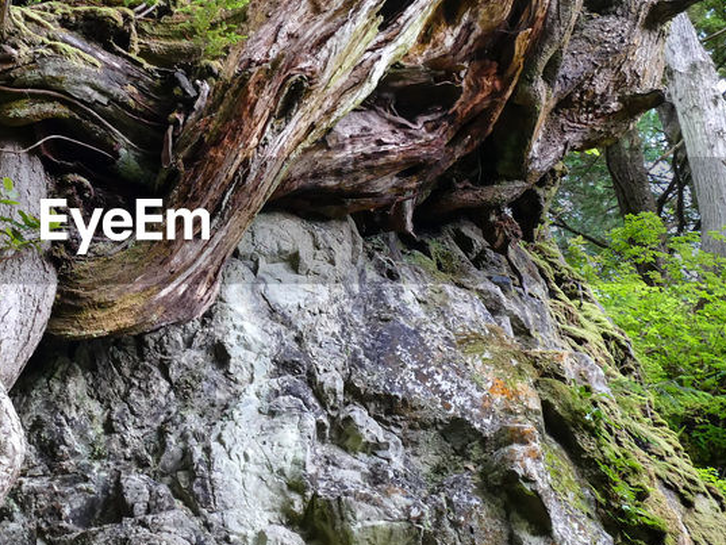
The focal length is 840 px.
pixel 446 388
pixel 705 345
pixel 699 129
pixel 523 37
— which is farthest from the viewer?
pixel 699 129

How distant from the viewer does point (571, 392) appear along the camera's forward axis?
3661 mm

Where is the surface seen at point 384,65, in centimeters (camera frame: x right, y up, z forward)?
(8, 87, 351)

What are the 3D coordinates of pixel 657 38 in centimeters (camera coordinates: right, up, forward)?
(167, 136, 501)

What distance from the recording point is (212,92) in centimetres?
290

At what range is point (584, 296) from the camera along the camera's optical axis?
5248 mm

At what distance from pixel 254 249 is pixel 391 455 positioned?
39.3 inches

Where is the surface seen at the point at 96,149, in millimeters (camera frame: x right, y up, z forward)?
(-960, 442, 2890)

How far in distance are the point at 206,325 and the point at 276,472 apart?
0.63 metres

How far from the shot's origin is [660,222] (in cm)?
892

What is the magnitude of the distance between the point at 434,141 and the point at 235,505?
197cm

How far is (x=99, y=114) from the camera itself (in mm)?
2882

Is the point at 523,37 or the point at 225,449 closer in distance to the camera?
the point at 225,449

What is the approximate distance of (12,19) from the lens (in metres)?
2.70

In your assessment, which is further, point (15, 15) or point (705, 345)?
point (705, 345)

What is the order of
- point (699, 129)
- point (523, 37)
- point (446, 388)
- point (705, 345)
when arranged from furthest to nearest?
1. point (699, 129)
2. point (705, 345)
3. point (523, 37)
4. point (446, 388)

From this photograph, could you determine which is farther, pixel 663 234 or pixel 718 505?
pixel 663 234

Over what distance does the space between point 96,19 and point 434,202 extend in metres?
1.95

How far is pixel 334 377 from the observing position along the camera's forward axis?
10.7 feet

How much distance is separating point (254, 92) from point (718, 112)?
25.7ft

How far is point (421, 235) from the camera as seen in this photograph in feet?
13.8

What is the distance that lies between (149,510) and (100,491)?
19 cm

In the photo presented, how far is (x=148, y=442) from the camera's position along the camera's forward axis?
284cm
